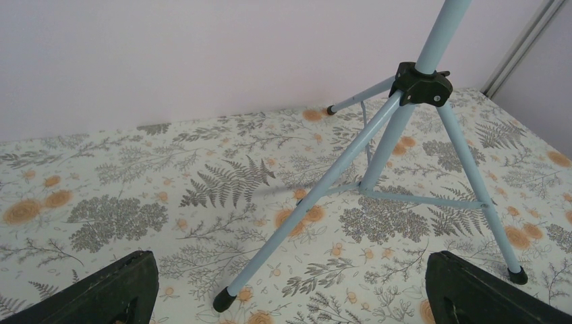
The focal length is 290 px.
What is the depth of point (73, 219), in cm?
39.4
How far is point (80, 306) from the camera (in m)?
0.062
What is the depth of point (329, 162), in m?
0.526
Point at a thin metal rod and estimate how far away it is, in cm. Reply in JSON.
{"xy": [380, 118], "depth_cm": 29.1}
